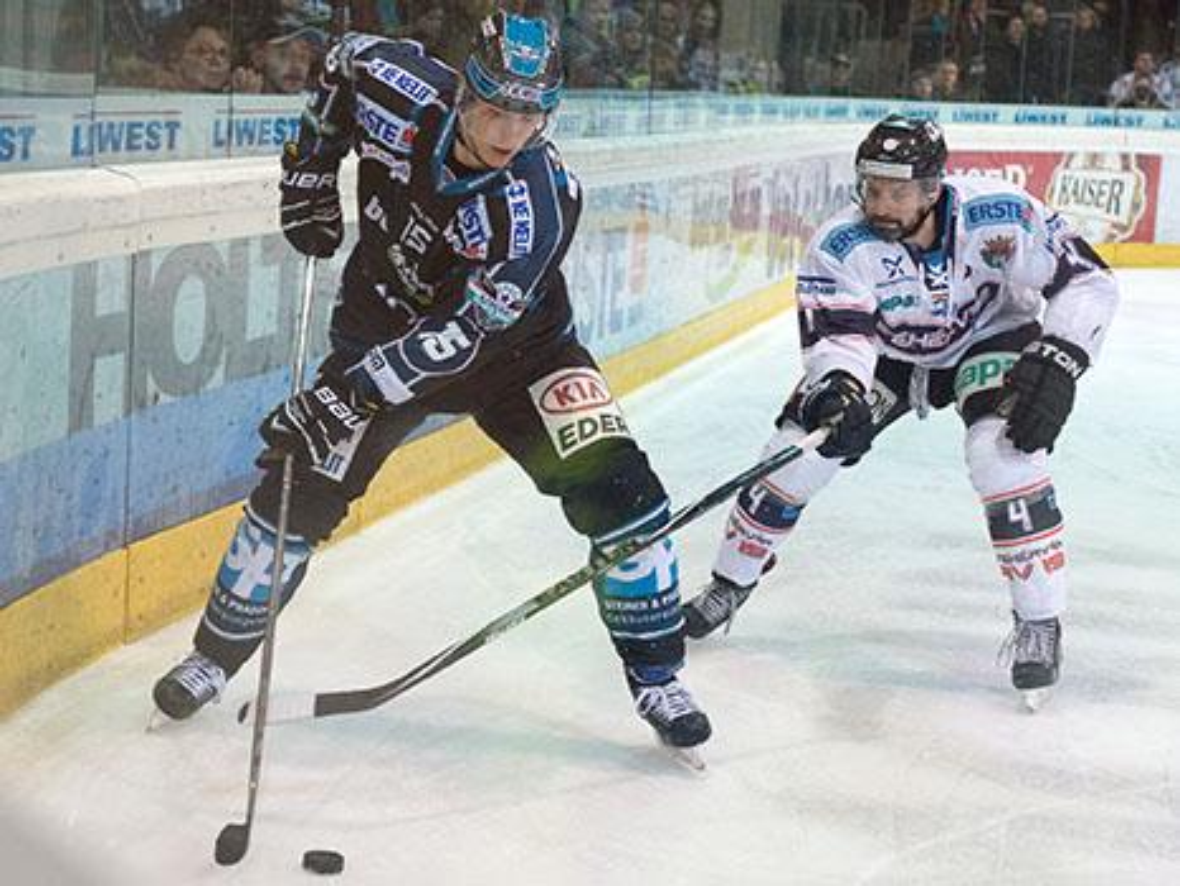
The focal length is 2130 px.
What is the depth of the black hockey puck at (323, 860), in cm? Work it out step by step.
Opposite edges: (301, 861), (344, 862)
Real span ≈ 5.2 cm
Span in the image = √((344 − 301)² + (862 − 861)²) = 43 px
Depth = focal length × real span / span in the image = 2130 × 5.2 / 43 = 257.6 cm
